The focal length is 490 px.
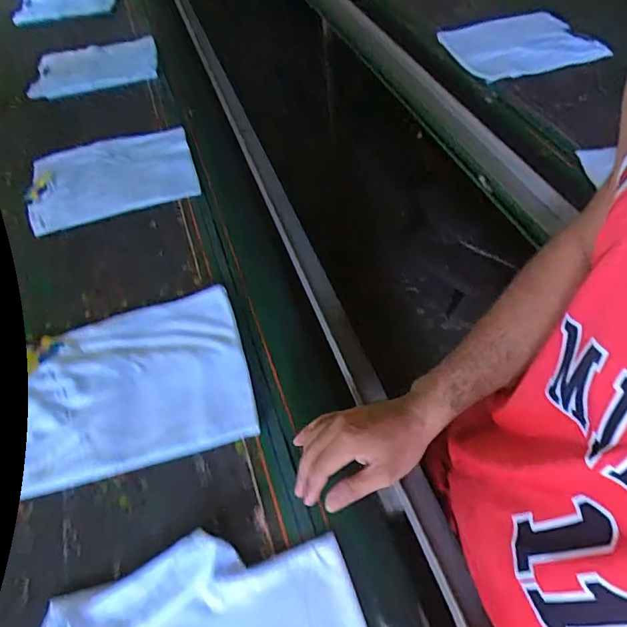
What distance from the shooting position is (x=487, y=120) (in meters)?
0.99

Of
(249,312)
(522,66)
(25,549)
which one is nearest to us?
(25,549)

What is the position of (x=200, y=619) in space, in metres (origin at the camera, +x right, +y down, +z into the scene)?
(-0.109, 0.296, 0.472)

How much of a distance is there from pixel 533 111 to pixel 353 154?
0.63 m

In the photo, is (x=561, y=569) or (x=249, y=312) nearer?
(x=561, y=569)

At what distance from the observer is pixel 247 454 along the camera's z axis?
0.58 m

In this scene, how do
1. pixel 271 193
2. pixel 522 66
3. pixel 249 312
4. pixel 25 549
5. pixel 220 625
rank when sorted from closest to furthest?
1. pixel 220 625
2. pixel 25 549
3. pixel 249 312
4. pixel 271 193
5. pixel 522 66

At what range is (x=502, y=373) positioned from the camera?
1.547 feet

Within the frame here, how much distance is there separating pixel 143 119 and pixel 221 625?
1.08 m

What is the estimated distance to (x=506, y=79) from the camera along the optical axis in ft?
3.44

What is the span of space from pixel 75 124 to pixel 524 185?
0.98m

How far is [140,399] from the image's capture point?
0.61 meters

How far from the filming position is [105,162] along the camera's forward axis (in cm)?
90.9

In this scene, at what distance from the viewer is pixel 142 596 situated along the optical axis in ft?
1.59

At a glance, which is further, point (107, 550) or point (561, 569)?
point (107, 550)

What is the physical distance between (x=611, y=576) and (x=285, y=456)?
375 millimetres

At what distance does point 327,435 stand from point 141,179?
0.64 m

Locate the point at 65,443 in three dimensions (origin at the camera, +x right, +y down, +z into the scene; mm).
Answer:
(-296, 155, 583)

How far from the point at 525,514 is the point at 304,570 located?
0.807ft

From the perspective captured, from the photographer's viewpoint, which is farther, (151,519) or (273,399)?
(273,399)

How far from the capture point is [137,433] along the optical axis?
58.6 cm

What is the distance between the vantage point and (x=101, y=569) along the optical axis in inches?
20.45

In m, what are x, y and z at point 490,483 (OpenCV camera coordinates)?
(0.150, 0.145, 0.415)
